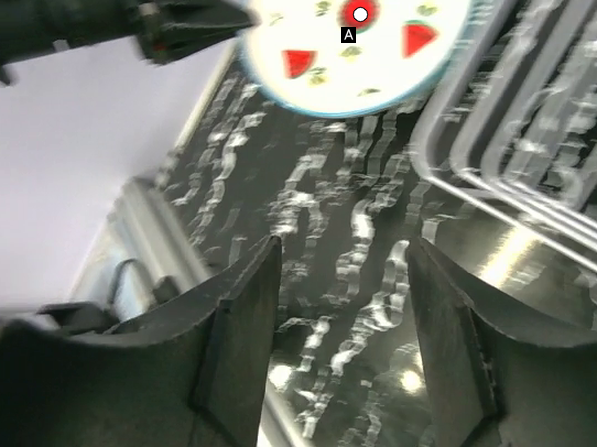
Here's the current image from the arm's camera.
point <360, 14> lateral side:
right
